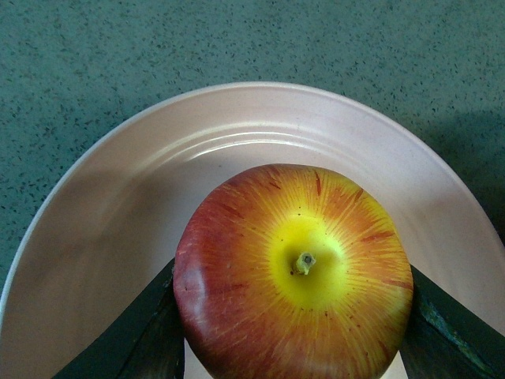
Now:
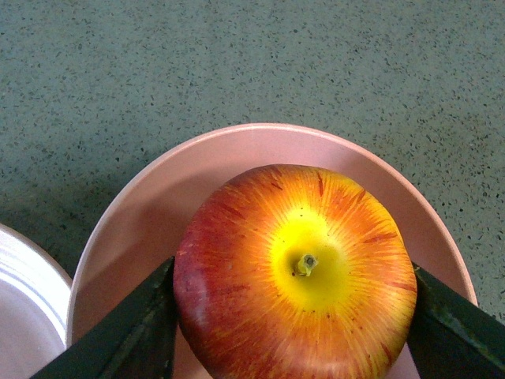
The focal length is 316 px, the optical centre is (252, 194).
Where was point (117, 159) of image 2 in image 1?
[433, 109]
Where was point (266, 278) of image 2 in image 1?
moved
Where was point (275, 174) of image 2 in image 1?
moved
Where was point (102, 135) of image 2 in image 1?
[418, 86]
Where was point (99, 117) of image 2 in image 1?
[413, 71]
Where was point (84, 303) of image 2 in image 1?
moved
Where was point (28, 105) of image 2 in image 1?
[354, 45]
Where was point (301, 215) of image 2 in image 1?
moved
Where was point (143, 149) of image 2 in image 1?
[453, 108]
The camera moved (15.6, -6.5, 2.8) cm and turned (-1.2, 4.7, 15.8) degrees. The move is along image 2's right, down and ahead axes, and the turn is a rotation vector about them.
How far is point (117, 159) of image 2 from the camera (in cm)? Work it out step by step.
Same point in image 1: (433, 109)
Lens distortion: small
With the camera's turn undone = (433, 109) rotated by (1.2, -4.7, -15.8) degrees = (372, 64)
Parallax in x = 372 - 117 = 255 px
Pixels from centre = 372 - 252 = 120 px
Depth = (focal length × move right - pixels from centre × move ahead) / parallax = (316 × 15.6 - 120 × 2.8) / 255 = (4929.6 - 336) / 255 = 4593.6 / 255 = 18.0 cm
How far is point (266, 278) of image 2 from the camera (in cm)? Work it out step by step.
Same point in image 1: it moved, so can't triangulate
Depth ≈ 7.5 cm
